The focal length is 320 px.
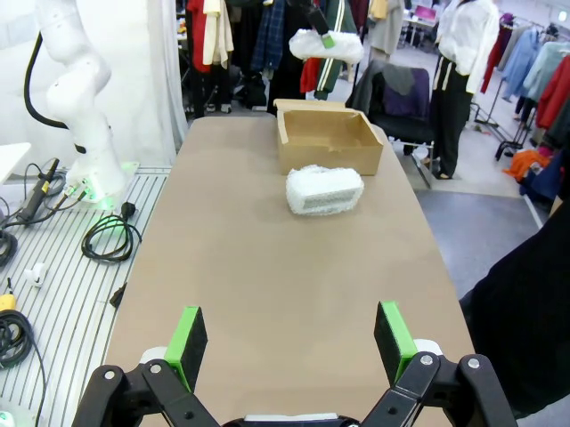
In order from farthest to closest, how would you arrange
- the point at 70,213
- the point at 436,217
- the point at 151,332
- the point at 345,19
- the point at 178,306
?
the point at 436,217 > the point at 345,19 > the point at 70,213 > the point at 178,306 > the point at 151,332

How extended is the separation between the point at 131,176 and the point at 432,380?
3.308 ft

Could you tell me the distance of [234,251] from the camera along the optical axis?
58.9 cm

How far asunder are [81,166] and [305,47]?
681 millimetres

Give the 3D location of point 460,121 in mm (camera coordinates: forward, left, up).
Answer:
(2137, -1327, 758)

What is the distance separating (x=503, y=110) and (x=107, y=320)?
4925mm

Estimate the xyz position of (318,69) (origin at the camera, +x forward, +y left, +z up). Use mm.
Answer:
(1668, -180, 843)

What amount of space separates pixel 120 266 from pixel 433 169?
95.92 inches

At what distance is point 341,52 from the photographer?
0.656 metres

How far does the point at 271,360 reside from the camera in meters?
0.443

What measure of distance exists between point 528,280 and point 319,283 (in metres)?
0.394

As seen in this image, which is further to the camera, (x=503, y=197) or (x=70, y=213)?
(x=503, y=197)

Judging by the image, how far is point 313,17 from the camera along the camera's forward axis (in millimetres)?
571

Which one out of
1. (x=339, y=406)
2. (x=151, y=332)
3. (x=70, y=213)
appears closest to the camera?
(x=339, y=406)

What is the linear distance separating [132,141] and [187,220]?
1.240m

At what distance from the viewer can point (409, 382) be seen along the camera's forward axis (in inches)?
3.24

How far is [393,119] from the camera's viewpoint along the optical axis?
221.9 cm

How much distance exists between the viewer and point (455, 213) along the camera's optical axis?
211.1cm

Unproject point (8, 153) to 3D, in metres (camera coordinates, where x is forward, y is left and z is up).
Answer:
(0.889, 1.059, 0.259)

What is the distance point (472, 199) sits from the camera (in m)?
2.251

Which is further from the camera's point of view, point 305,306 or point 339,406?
point 305,306

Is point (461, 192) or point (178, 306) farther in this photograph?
point (461, 192)

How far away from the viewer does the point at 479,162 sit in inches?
105.83
